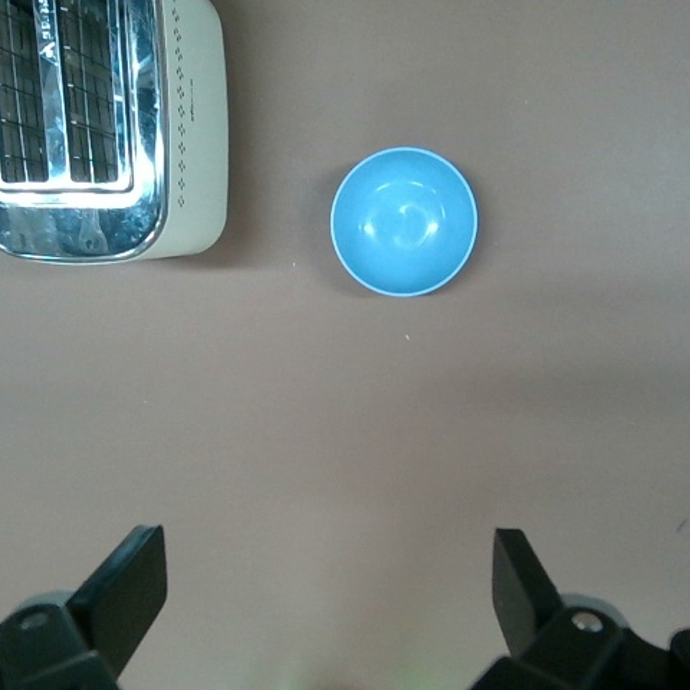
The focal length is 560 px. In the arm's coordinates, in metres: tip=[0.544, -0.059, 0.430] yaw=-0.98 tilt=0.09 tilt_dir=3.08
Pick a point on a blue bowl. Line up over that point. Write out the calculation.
Blue bowl: at (406, 212)
Where the gripper would land: (376, 344)
Error right in the image ~ 0.031 m
Error up in the image ~ 0.134 m
Image right, in the arm's axes = (cos(yaw), sin(yaw)) = (cos(-0.98), sin(-0.98)) = (0.557, -0.830)
Image up, in the arm's axes = (-sin(yaw), cos(yaw)) = (0.830, 0.557)
Move = error right * image right + error up * image up = 0.031 * (0.557, -0.830) + 0.134 * (0.830, 0.557) = (0.128, 0.049) m
Target = tip + move = (0.544, -0.059) + (0.128, 0.049) = (0.672, -0.010) m
Length of the move = sqrt(0.128**2 + 0.049**2) = 0.137 m
Already lined up (within 0.02 m)? 0.137 >= 0.02, so no
